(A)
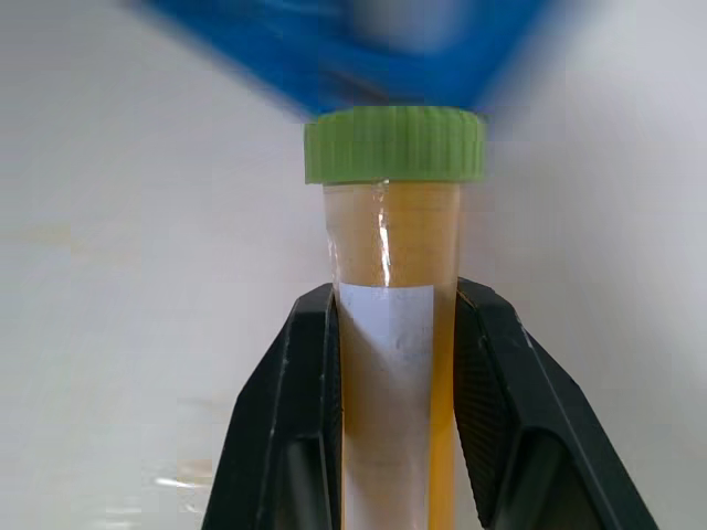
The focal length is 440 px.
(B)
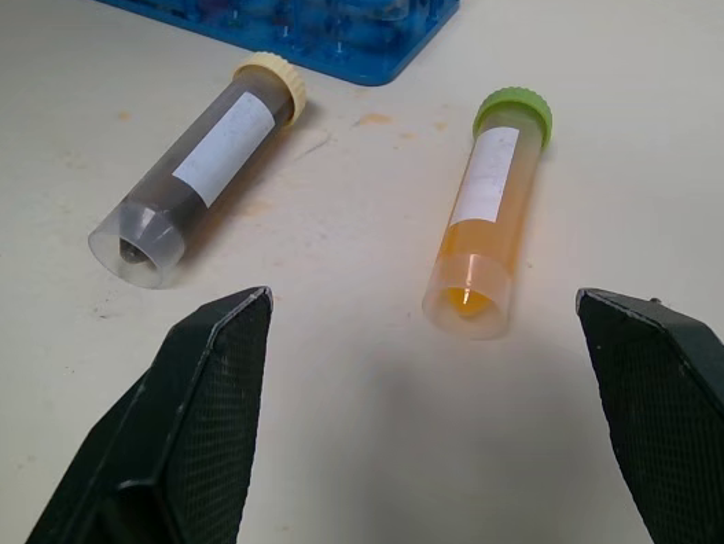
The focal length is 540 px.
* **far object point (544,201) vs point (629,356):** Point (544,201).
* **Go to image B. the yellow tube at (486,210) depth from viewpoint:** 20cm.
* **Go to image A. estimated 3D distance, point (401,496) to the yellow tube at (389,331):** 3cm.
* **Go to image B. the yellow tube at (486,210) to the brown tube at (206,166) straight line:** 11cm.
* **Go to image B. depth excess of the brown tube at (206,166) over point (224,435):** 14cm.
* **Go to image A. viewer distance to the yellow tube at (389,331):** 8cm.
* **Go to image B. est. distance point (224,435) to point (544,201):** 21cm.
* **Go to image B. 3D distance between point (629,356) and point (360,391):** 11cm.
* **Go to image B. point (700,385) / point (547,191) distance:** 20cm.
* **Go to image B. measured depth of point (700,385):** 6cm.
